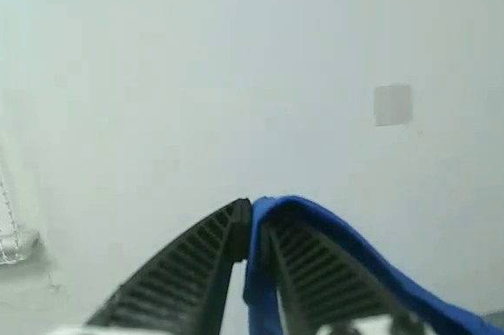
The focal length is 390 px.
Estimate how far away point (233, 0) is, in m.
0.55
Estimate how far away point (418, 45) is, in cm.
57.9
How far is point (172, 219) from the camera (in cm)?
59.1
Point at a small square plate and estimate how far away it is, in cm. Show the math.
Location: (392, 105)
Edge pixels: (393, 84), (393, 125)
Apparent size = 125 - 84 = 41 px
Actual size: about 6.1 cm
Distance = focal length * actual size / apparent size = 390 * 6.1 / 41 = 58.0 cm
